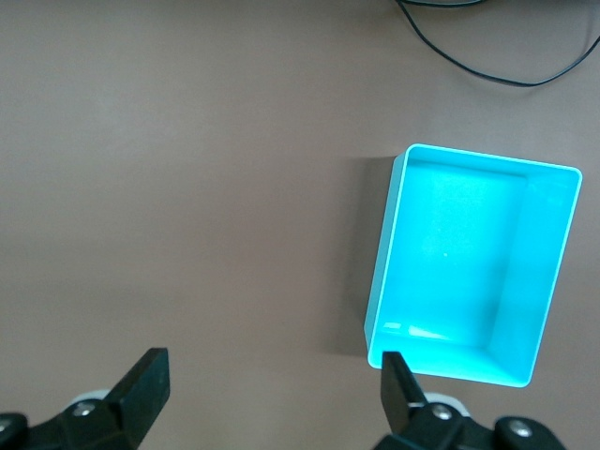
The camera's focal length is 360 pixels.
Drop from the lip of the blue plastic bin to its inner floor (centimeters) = 10.6 cm
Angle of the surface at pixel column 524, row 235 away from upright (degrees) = 2 degrees
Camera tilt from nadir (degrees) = 8 degrees
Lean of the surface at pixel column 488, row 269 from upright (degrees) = 88 degrees
